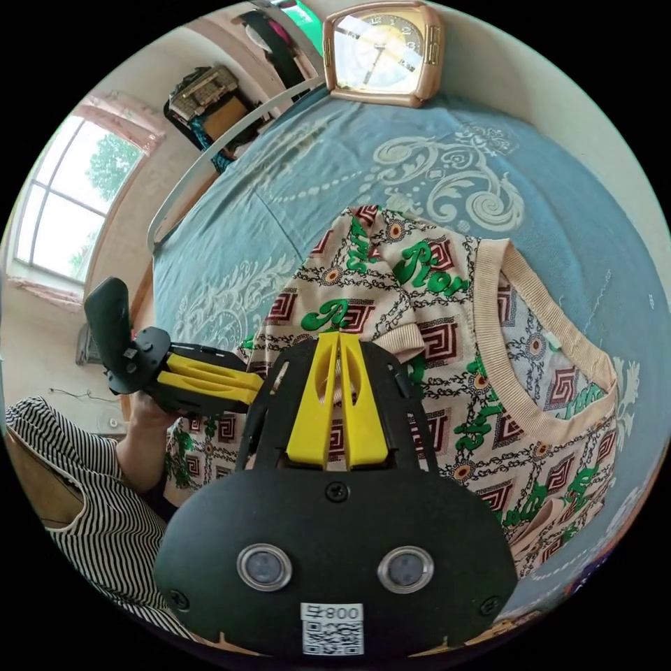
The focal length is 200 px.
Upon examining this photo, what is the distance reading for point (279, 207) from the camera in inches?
12.68

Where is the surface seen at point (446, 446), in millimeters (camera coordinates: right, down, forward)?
(113, 112, 167)

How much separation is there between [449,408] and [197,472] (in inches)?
18.45

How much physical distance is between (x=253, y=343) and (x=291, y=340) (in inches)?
2.38

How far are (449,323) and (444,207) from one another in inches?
6.41

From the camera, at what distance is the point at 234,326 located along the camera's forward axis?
312mm

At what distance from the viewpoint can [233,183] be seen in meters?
0.43

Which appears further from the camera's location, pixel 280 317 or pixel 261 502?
pixel 280 317

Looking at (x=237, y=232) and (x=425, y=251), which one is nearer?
(x=425, y=251)

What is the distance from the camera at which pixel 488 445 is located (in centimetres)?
15.0

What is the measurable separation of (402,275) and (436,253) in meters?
0.05

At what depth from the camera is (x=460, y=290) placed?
0.19 meters

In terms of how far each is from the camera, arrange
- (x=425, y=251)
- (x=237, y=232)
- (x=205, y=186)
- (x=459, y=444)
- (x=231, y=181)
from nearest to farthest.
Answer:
(x=459, y=444), (x=425, y=251), (x=237, y=232), (x=231, y=181), (x=205, y=186)

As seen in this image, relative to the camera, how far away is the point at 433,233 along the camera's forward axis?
0.20m

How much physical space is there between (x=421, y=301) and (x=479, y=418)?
0.463 ft

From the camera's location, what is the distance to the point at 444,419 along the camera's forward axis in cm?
17.4

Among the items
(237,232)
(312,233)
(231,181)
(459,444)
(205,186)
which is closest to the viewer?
(459,444)

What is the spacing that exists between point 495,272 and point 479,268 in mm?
19

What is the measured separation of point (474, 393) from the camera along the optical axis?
0.540 feet

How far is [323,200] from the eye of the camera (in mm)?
284

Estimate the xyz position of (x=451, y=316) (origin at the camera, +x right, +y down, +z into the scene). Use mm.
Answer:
(122, -25, 188)

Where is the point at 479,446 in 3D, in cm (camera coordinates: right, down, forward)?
(14.9, 11.1, 15.4)

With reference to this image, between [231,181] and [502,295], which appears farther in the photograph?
[231,181]
